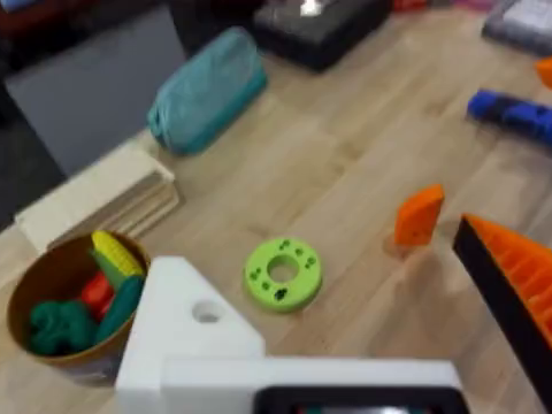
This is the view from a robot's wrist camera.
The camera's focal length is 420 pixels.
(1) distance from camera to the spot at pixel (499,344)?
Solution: 0.428 m
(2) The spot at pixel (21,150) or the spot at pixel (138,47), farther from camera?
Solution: the spot at pixel (21,150)
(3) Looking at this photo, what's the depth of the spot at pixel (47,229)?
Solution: 0.510 m
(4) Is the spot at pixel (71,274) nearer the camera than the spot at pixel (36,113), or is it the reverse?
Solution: the spot at pixel (71,274)
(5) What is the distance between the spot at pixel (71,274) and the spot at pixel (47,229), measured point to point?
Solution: 0.089 m
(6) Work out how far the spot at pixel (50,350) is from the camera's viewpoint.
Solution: 0.380 m
